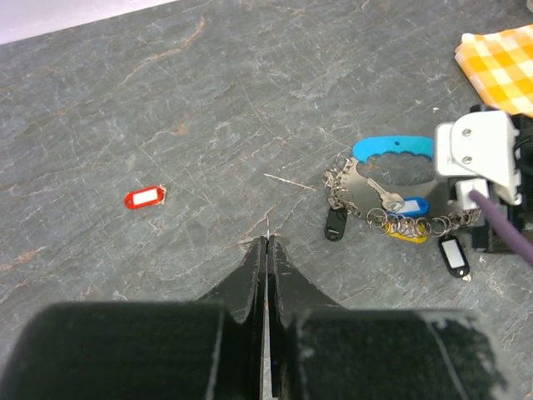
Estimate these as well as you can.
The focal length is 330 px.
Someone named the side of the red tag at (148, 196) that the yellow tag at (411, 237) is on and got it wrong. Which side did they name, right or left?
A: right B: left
B

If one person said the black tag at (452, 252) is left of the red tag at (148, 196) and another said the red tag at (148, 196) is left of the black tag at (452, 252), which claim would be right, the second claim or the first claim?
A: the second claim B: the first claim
A

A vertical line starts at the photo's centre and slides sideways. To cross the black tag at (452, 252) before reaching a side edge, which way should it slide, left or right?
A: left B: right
B

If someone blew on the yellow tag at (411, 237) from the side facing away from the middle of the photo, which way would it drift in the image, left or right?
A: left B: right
A

